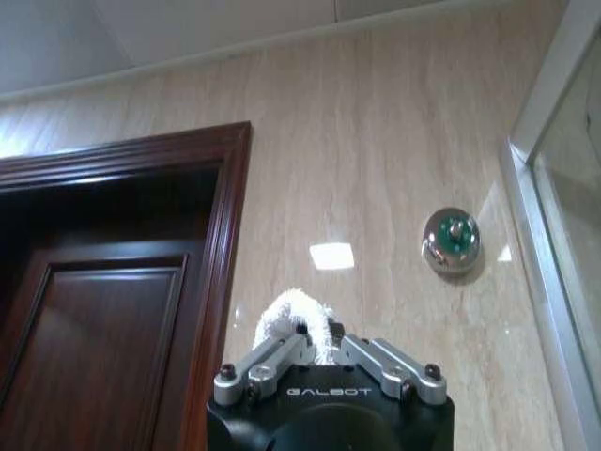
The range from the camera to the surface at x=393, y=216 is 560 mm.
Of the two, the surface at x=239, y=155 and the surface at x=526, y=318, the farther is the surface at x=239, y=155.
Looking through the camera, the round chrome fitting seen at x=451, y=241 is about 485 mm away.
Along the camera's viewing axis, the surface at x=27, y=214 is 880 mm out.
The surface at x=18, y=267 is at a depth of 875 mm.
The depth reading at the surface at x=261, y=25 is 755 mm.
